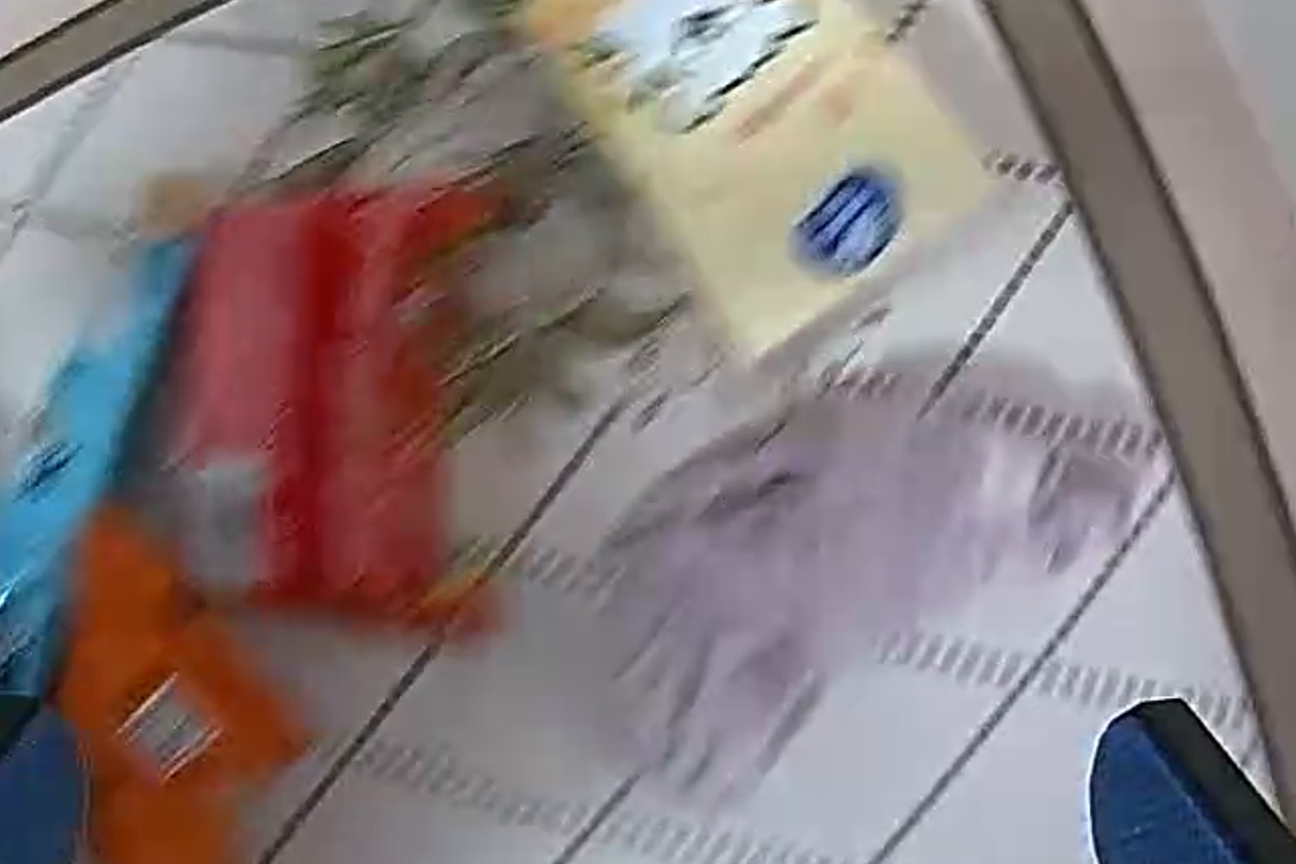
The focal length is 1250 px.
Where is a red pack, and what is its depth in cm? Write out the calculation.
Pixel: (307, 410)
Edges: (314, 606), (331, 193)
Size in the image = sqrt((331 - 314)^2 + (606 - 193)^2) = 413 px
Physical size ≈ 9.3 cm
Depth = focal length * physical size / size in the image = 1250 * 9.3 / 413 = 28.1 cm
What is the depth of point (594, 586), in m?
0.282
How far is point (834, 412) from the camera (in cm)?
26.4
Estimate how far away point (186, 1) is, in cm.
32.1
